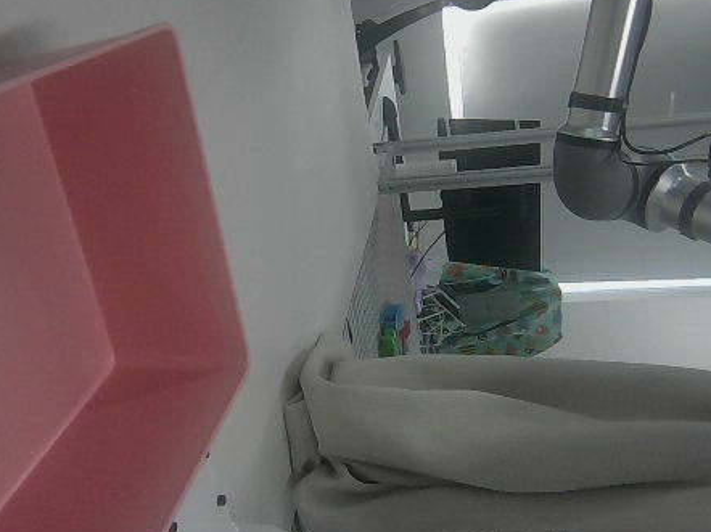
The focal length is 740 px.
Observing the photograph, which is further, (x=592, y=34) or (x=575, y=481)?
(x=592, y=34)

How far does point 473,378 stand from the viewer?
0.957m

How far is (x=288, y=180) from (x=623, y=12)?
0.529 m

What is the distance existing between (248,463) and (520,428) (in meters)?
0.325

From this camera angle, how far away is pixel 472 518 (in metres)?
0.885

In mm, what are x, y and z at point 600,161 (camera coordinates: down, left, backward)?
(-156, -364, -1114)

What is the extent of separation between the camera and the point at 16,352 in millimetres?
427

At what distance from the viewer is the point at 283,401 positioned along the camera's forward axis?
91.8 cm

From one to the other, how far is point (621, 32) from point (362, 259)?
25.14 inches

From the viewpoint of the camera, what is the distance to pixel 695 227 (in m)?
1.124

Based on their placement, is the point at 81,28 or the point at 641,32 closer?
the point at 81,28

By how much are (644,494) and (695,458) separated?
72 millimetres

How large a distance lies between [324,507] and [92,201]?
1.824 feet

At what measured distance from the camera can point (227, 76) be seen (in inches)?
31.20

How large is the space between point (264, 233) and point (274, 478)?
287mm

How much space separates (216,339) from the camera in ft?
1.676

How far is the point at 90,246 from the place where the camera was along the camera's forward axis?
0.493 m

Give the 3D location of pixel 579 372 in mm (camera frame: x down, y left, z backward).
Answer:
(135, -284, -953)

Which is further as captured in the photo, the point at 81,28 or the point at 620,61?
the point at 620,61

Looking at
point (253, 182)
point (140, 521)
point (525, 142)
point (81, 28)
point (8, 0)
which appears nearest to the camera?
point (140, 521)

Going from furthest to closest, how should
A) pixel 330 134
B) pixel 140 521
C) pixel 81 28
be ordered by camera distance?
pixel 330 134 → pixel 81 28 → pixel 140 521

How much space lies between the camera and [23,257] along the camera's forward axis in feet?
1.431

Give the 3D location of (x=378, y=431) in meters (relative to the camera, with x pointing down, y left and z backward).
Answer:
(0.194, -0.027, -0.870)
